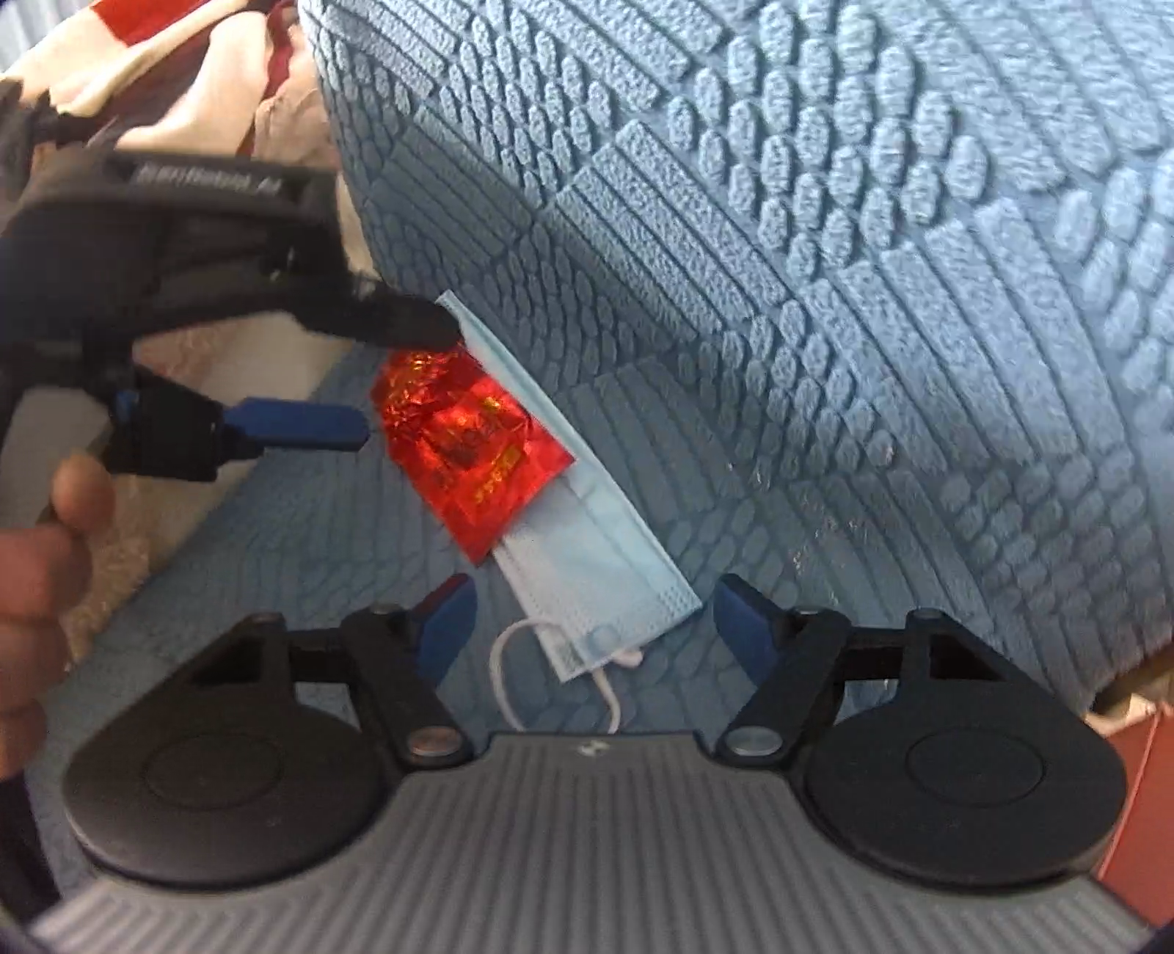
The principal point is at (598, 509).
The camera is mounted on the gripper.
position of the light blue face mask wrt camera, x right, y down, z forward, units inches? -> (0.0, 1.7, 7.1)
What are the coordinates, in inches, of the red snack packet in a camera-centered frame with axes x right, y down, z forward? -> (-1.9, -0.2, 7.8)
